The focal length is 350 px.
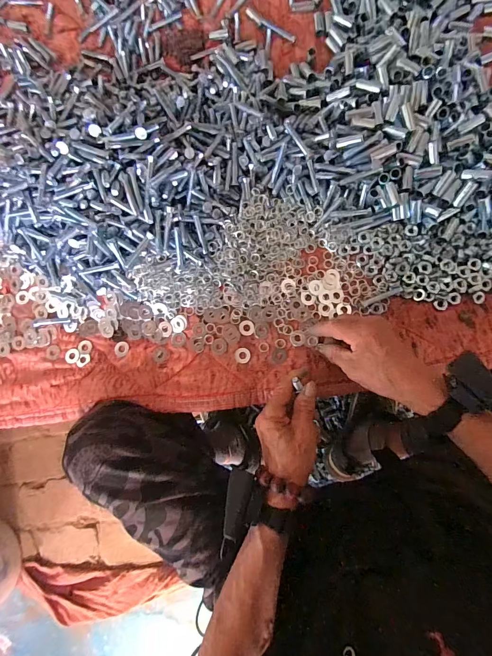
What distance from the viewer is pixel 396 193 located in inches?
17.87

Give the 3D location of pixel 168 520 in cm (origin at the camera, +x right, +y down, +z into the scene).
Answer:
(-9.2, 22.6, 41.6)

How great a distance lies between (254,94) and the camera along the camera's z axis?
50.0cm

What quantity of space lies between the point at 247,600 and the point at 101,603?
0.691 metres

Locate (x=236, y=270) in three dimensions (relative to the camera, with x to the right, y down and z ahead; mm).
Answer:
(-13, -78, 482)

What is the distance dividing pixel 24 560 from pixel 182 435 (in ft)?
2.430

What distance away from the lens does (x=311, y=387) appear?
428mm

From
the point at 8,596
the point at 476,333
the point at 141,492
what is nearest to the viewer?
the point at 141,492

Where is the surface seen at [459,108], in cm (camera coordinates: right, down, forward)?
(27.2, -27.9, 45.0)

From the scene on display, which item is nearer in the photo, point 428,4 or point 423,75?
point 423,75

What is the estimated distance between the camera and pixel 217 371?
0.478m

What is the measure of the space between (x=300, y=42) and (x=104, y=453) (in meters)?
0.617

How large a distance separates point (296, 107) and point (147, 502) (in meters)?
0.541

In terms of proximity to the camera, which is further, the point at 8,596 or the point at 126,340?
the point at 8,596

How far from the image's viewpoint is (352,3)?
0.496 m

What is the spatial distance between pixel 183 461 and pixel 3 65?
658 millimetres

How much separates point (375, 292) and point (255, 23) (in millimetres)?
436

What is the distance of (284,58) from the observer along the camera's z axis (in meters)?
0.513

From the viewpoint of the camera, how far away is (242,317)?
48.4 cm

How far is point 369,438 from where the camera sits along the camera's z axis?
0.687 m

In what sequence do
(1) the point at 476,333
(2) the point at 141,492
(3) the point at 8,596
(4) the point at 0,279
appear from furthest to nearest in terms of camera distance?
(3) the point at 8,596, (4) the point at 0,279, (1) the point at 476,333, (2) the point at 141,492

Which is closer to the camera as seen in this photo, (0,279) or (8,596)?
(0,279)

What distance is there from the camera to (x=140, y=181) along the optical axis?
450 millimetres
